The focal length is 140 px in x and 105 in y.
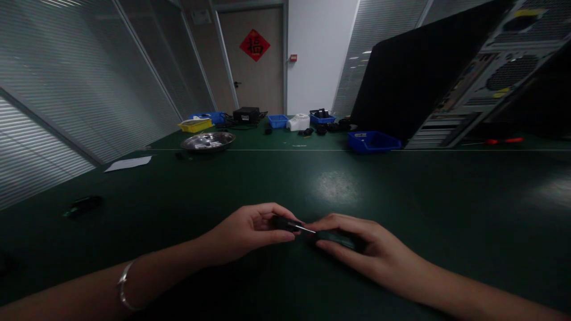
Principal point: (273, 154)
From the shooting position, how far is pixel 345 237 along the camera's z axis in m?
0.183

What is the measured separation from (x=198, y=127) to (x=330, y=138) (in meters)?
0.687

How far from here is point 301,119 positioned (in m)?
0.687

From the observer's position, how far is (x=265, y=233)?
0.591ft

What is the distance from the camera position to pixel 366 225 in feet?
0.538

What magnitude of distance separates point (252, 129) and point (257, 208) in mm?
636

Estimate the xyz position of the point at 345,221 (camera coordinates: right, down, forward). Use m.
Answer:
(0.089, 0.111, 0.172)

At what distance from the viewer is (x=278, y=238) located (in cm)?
17.9

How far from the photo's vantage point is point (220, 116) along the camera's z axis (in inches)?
35.01

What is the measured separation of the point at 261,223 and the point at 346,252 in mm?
121

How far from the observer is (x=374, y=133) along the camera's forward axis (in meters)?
0.511

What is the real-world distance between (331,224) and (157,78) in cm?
262.4

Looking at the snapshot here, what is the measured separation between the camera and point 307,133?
0.640m

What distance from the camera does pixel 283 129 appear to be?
2.409ft

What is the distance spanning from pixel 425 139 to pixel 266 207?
1.986 ft

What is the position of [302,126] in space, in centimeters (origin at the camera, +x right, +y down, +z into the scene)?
(14.2, -19.0, 69.0)

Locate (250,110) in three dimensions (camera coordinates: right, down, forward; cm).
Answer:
(-14.2, -35.7, 84.0)
